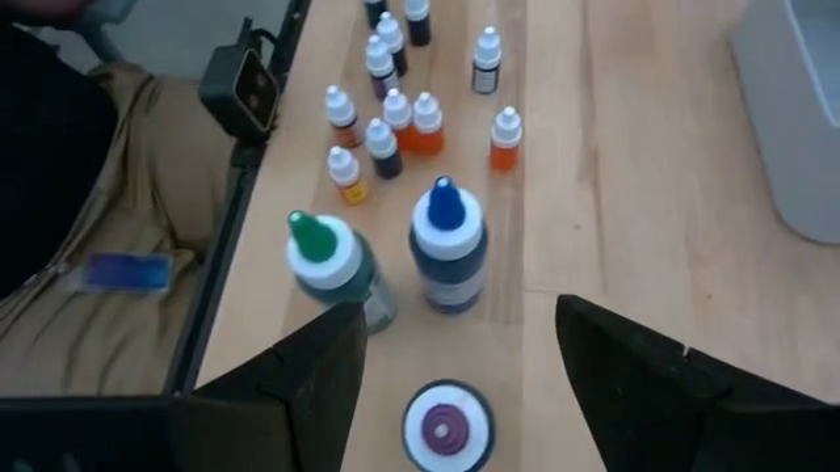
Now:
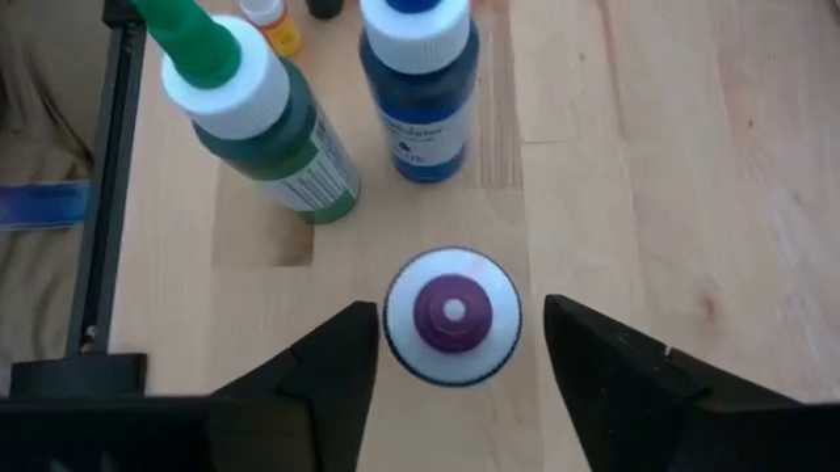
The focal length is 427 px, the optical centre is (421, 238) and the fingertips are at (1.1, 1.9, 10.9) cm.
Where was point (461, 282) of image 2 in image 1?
[451, 410]
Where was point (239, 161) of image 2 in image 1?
[321, 299]
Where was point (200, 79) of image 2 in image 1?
[311, 258]
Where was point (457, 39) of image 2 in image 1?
[472, 243]
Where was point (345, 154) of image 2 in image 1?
[388, 287]
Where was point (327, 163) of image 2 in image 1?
[376, 299]
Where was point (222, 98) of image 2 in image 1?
[321, 269]
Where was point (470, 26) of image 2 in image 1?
[483, 232]
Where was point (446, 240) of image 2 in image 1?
[457, 361]
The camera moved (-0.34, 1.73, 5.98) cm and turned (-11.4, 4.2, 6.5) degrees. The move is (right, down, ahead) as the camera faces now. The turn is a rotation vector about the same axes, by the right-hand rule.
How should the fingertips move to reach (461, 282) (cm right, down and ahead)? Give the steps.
In image 1: (451, 410)
Lens distortion: small, but the point shifts too little to triangulate reliably
Estimated depth ≈ 8.1 cm
Right of the camera = (x - centre x) · depth / focal length = (461 - 421) · 8.1 / 427 = 0.8 cm
Down from the camera = (y - centre y) · depth / focal length = (282 - 238) · 8.1 / 427 = 0.8 cm
From the fingertips = (right, down, depth) - fingertips = (0.8, 0.8, 8.1) - (1.1, 1.9, 10.9) = (-0.3, -1.1, -2.8) cm
Between the fingers? no
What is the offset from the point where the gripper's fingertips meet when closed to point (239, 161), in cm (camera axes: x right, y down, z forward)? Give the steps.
In image 1: (321, 299)
Lens distortion: small
Without the rotation = (321, 299) rotated by (11.4, -4.2, -6.5) degrees = (291, 227)
Disparity in y = 227 - 161 = 66 px
Pixels from centre = 227 - 238 = -11 px
Depth = (focal length · move down - pixels from centre · move ahead) / disparity = (427 · 1.73 - (-11) · 5.98) / 66 = (738.71 - (-65.78)) / 66 = 804.49 / 66 = 12.2 cm
Right of the camera = (x - centre x) · depth / focal length = (239 - 421) · 12.2 / 427 = -5.2 cm
Down from the camera = (y - centre y) · depth / focal length = (161 - 238) · 12.2 / 427 = -2.2 cm
From the fingertips = (right, down, depth) - fingertips = (-5.2, -2.2, 12.2) - (1.1, 1.9, 10.9) = (-6.3, -4.1, 1.3) cm
Between the fingers? no
